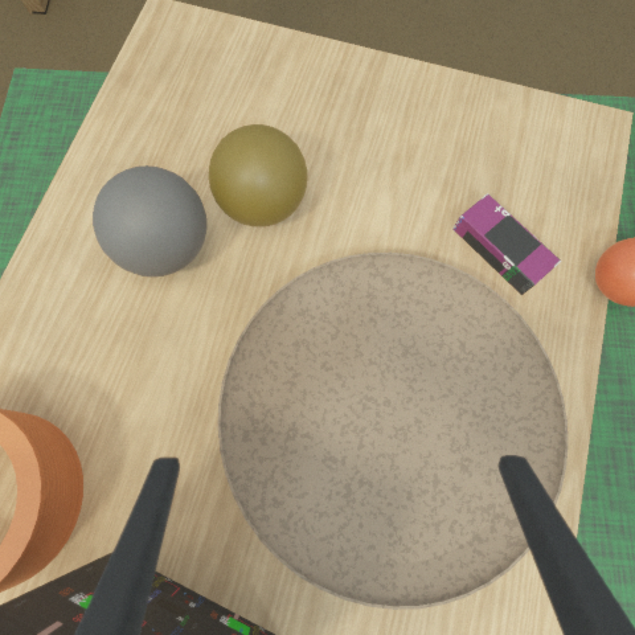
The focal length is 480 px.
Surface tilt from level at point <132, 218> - 24°
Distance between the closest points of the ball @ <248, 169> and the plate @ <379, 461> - 3.6 cm
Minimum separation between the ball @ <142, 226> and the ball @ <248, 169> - 0.8 cm
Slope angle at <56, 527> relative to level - 90°
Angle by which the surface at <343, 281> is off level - 28°
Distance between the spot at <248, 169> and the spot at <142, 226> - 6.8 cm
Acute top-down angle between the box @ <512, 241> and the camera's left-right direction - 49°
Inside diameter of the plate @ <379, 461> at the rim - 19.9 cm
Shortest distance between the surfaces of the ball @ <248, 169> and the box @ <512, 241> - 10.2 cm
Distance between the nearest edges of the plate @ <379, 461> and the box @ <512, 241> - 1.9 cm
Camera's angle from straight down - 17°
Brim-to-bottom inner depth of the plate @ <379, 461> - 1.4 cm
